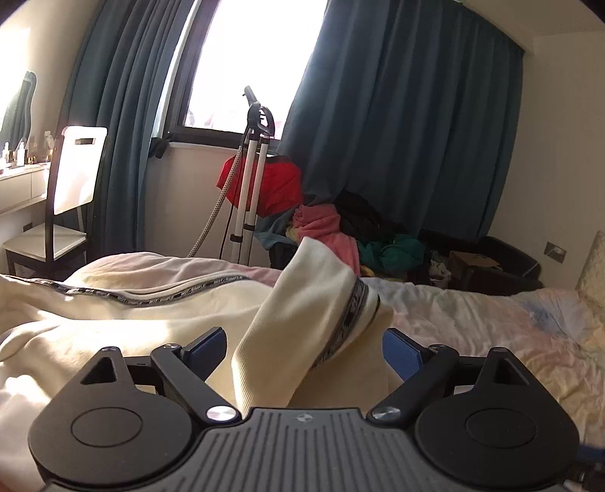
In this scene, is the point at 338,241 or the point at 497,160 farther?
the point at 497,160

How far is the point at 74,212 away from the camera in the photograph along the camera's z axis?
127.6cm

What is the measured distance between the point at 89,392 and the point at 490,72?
242.8 centimetres

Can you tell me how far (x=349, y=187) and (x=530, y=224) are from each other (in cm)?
130.2

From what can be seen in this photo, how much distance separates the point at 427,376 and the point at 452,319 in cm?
63.8

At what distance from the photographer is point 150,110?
126.0 cm

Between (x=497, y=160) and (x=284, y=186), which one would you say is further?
(x=497, y=160)

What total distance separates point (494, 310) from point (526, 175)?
147.6cm

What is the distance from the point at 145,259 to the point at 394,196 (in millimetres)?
1559

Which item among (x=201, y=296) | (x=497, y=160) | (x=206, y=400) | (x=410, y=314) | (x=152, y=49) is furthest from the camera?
(x=497, y=160)

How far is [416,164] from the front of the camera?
1.641 metres

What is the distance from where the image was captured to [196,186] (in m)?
1.551

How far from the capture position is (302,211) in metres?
1.441

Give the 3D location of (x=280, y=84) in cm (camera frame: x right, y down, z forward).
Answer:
(-15.4, -108.8, 145.8)

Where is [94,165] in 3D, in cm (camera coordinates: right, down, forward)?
(-97.0, -45.5, 96.6)

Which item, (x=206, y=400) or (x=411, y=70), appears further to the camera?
(x=411, y=70)

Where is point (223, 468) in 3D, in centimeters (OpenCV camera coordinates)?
(-1.6, 3.9, 4.2)

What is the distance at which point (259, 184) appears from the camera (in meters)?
1.258

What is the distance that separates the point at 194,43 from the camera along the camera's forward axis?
4.228 feet

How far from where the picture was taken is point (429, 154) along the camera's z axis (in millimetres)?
1619

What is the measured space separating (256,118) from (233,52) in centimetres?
96.8

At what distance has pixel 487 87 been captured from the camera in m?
1.429

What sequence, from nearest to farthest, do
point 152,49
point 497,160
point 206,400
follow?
point 206,400 → point 152,49 → point 497,160
